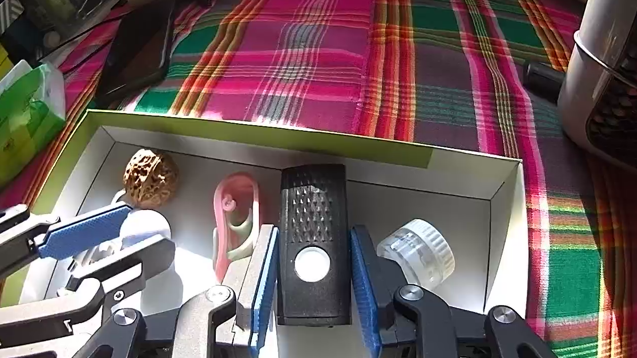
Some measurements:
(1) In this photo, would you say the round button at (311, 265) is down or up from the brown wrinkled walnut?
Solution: down
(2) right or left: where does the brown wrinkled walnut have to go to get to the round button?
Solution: right
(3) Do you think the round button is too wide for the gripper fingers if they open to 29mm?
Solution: Nope.
